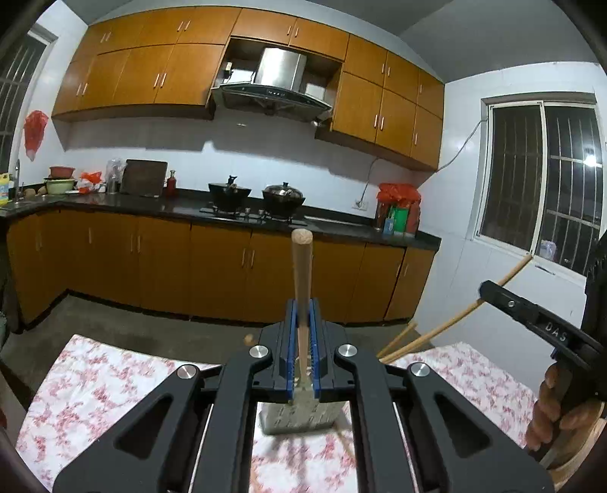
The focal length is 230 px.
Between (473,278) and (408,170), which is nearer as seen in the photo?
(473,278)

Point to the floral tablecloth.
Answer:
(95,379)

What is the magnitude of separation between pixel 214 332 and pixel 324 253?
3.082 ft

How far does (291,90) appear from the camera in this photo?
131.3cm

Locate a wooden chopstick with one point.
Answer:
[302, 266]

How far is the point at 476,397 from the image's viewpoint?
0.39 metres

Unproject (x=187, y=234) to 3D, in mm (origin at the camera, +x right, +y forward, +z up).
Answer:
(-707, 1317, 71)

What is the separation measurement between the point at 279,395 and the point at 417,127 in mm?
2242

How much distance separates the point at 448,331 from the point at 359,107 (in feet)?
6.36

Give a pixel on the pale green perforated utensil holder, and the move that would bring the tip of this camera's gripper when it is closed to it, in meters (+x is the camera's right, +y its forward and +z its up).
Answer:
[300,415], offset (-0.004, 0.167, -0.231)

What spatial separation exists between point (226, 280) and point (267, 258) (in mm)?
307

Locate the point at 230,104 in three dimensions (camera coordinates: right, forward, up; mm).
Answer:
(-574, 1541, 1124)

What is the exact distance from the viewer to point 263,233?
1.44m

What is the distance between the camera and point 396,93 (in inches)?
62.22

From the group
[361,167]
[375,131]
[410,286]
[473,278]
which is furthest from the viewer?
[361,167]

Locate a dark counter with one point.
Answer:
(152, 201)

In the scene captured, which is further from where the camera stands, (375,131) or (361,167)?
(361,167)

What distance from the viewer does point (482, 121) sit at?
132.3 cm

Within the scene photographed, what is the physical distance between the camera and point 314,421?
0.32 m

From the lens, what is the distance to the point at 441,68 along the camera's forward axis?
147.7cm

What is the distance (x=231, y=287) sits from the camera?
1.49 metres
